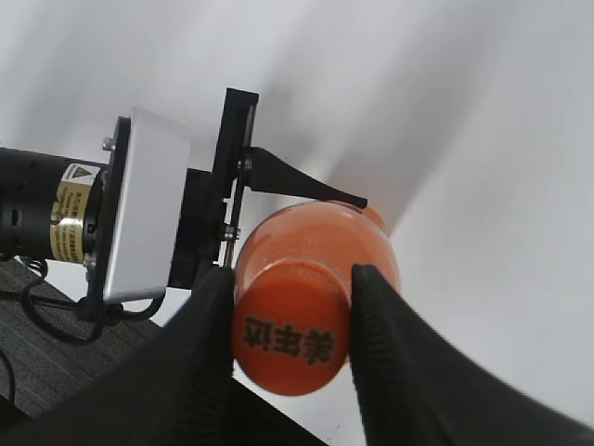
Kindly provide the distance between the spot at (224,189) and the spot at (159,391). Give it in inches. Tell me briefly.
The distance separating the spot at (224,189) and the spot at (159,391) is roughly 7.1 in.

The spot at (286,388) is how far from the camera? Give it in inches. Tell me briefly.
The spot at (286,388) lies at roughly 4.1 in from the camera.

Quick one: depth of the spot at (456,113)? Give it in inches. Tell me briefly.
In this image, the depth of the spot at (456,113) is roughly 12.7 in.

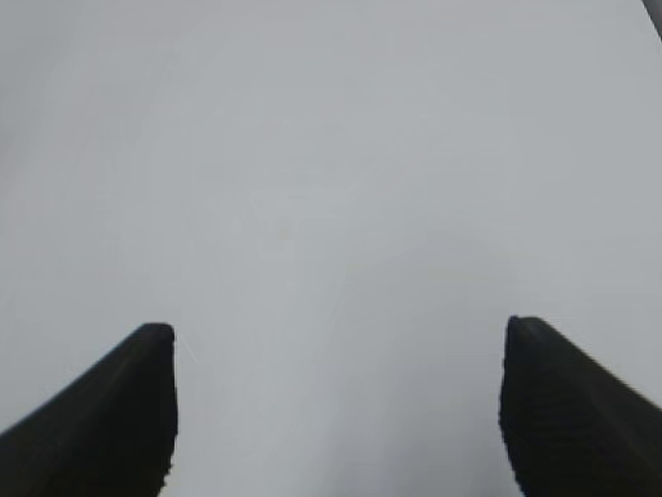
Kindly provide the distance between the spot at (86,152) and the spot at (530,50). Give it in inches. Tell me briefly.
The distance separating the spot at (86,152) and the spot at (530,50) is roughly 15.4 in.

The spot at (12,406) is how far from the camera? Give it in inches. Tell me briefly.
The spot at (12,406) lies at roughly 15.2 in from the camera.

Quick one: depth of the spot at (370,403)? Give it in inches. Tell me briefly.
In this image, the depth of the spot at (370,403) is roughly 14.7 in.

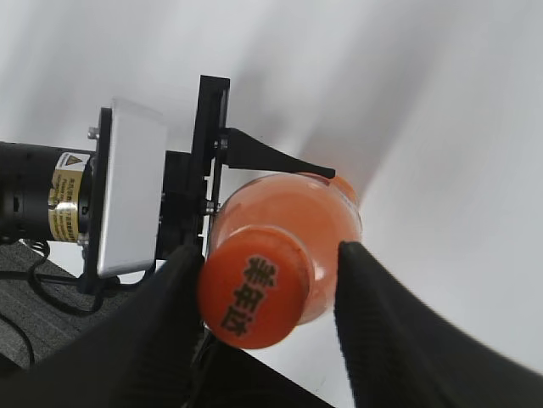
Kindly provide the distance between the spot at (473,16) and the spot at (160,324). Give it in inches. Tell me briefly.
The distance separating the spot at (473,16) and the spot at (160,324) is roughly 12.6 in.

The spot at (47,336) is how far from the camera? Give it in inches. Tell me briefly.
The spot at (47,336) lies at roughly 48.7 in from the camera.

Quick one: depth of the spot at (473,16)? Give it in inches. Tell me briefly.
In this image, the depth of the spot at (473,16) is roughly 12.1 in.

